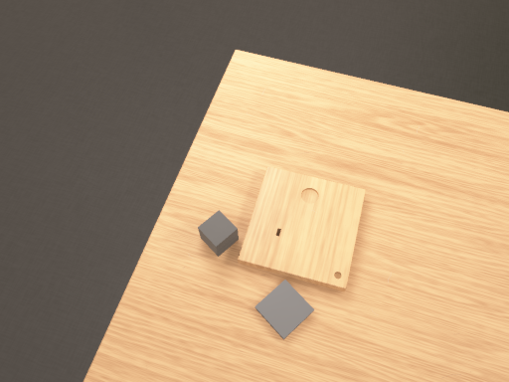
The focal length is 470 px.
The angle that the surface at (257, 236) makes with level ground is 0°.
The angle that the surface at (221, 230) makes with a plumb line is 90°.
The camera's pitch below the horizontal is 62°.
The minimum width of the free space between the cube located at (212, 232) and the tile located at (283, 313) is 7.1 centimeters.
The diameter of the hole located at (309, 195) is 2.1 centimeters.
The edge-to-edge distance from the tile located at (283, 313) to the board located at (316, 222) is 0.6 centimeters.
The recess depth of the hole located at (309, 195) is 0.4 centimeters.
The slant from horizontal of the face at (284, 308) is 0°.
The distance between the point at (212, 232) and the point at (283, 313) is 11.6 centimeters.
